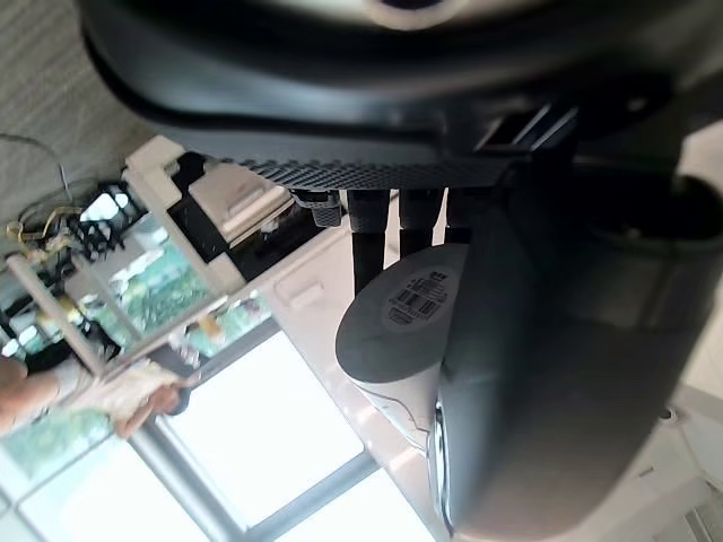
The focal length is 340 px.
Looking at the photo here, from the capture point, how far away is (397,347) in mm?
100

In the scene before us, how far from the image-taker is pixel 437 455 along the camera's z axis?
8.8 centimetres

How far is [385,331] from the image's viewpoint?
0.350 ft

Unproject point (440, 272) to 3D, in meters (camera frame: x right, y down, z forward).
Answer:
(0.022, -0.005, 0.117)

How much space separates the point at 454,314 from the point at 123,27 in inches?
2.66

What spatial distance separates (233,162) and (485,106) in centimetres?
4.8

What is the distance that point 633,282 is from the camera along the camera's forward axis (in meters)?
0.040

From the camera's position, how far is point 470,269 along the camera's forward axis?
58mm

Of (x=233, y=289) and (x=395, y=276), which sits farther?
(x=233, y=289)

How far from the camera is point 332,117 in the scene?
48 mm

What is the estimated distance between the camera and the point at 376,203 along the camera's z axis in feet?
0.400

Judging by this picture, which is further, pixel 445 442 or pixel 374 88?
pixel 445 442

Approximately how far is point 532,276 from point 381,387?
2.37 inches

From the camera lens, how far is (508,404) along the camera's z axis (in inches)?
2.17

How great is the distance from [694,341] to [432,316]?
0.064 metres

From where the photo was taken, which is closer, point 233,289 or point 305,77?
point 305,77

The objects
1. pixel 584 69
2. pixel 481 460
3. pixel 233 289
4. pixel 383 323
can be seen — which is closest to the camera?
pixel 584 69

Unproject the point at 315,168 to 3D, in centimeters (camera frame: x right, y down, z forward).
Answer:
(-1.3, -2.4, 6.8)

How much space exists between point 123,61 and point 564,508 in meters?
0.106

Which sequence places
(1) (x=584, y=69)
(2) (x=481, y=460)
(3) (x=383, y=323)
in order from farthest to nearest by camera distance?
1. (3) (x=383, y=323)
2. (2) (x=481, y=460)
3. (1) (x=584, y=69)

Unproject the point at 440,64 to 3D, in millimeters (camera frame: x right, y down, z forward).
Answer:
(8, -28, 42)

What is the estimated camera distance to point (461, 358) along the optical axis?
0.063 m

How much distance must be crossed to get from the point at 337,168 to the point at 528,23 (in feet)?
0.129
